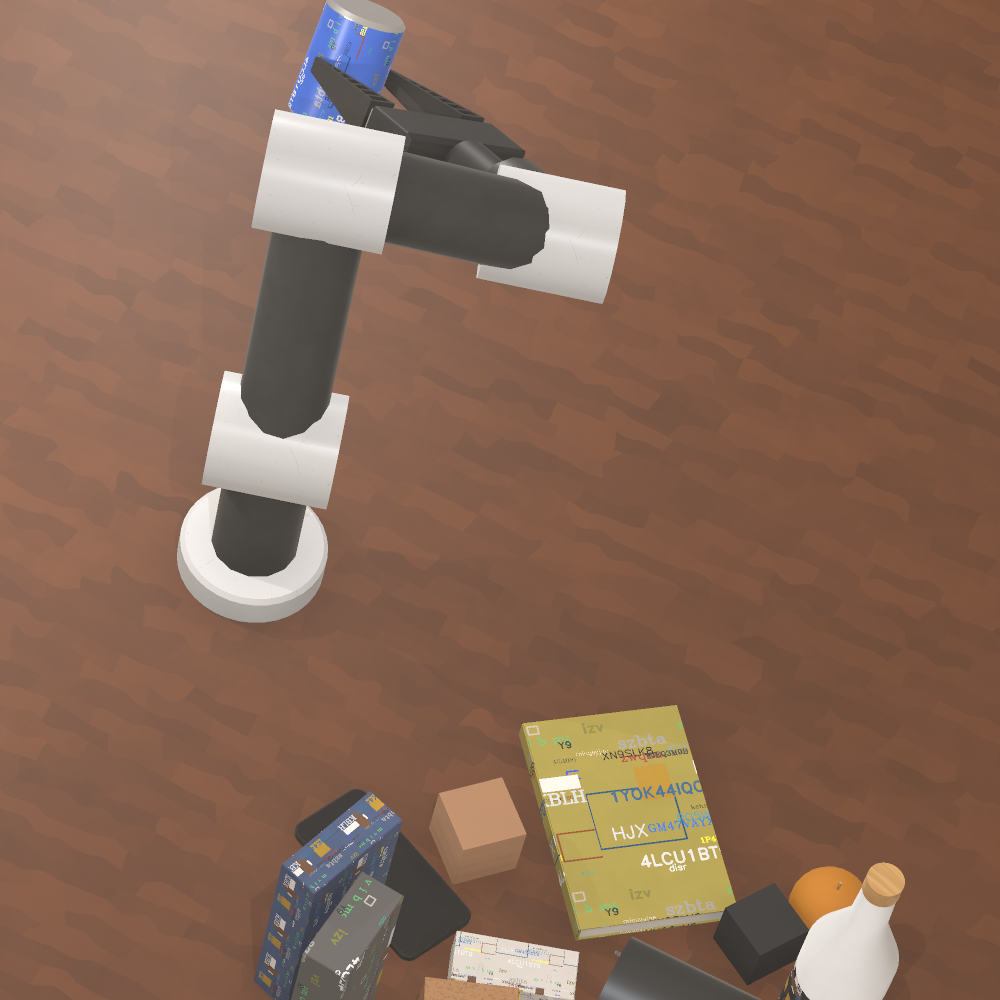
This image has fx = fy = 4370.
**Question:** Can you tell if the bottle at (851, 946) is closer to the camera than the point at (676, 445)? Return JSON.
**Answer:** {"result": true}

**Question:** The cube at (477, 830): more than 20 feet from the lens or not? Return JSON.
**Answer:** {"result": false}

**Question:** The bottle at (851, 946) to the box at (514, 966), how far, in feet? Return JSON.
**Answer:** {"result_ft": 1.0}

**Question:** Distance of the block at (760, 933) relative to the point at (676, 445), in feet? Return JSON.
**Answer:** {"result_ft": 1.8}

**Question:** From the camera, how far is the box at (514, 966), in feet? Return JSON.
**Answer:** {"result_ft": 11.8}

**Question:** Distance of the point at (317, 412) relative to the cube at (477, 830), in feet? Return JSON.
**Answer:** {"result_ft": 1.2}

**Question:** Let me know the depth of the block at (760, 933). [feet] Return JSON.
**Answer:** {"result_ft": 11.9}

